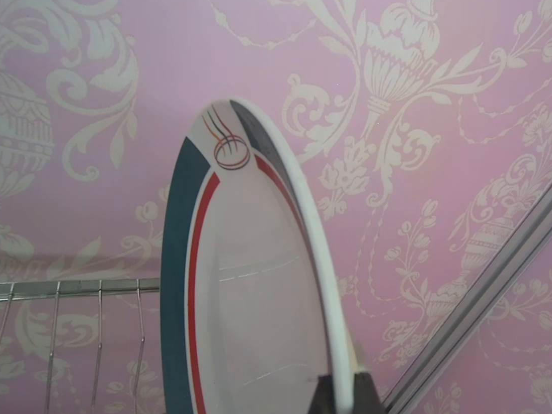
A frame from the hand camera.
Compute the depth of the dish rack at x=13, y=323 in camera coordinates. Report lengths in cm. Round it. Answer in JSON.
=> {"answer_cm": 37}
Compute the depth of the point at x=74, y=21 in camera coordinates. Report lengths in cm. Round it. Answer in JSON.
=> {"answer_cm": 25}
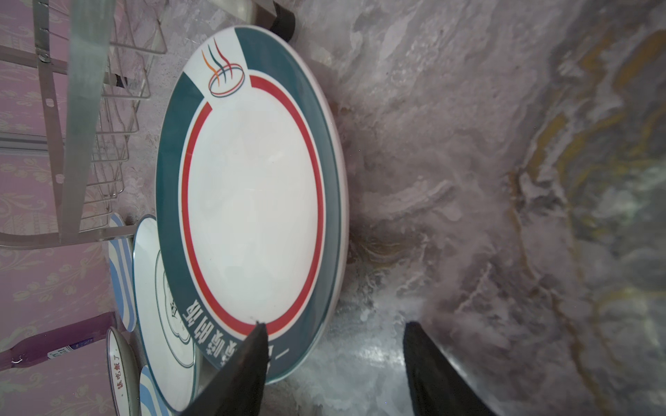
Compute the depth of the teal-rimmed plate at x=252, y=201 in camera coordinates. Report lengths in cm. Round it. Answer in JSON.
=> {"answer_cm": 16}
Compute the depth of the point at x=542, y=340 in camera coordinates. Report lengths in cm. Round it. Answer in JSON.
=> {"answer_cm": 8}
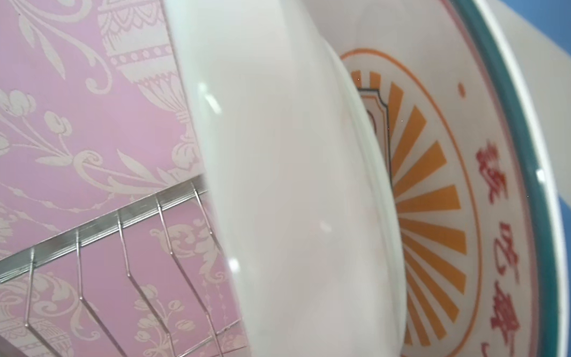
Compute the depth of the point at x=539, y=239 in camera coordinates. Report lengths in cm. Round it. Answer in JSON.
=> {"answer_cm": 6}
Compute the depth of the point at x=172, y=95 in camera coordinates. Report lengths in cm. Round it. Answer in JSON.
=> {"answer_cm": 36}
